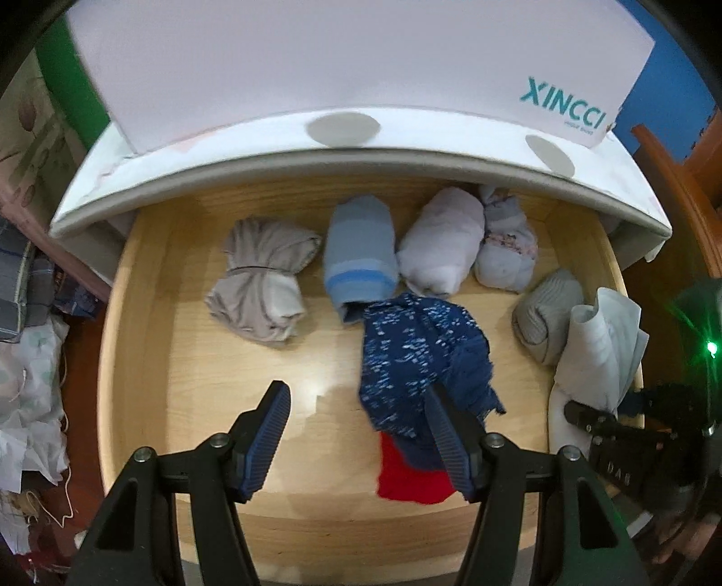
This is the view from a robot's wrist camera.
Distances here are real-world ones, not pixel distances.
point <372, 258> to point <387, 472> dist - 14 centimeters
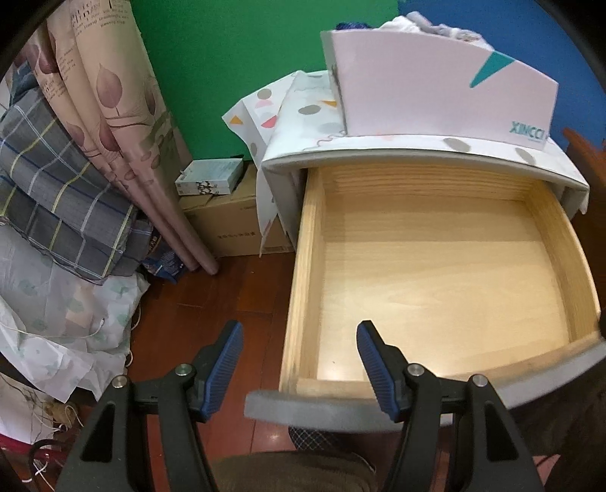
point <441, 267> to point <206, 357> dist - 29 centimeters
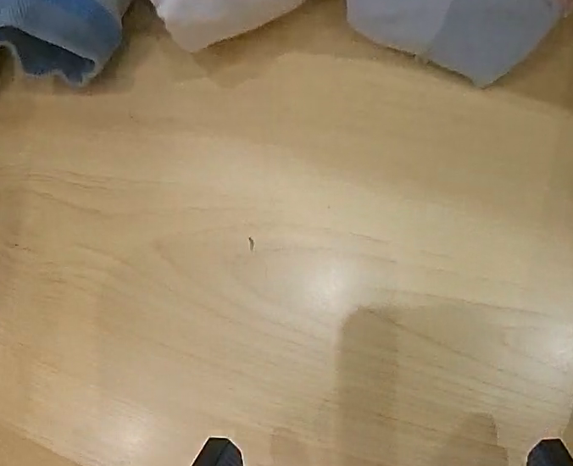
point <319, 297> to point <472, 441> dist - 7 centimeters
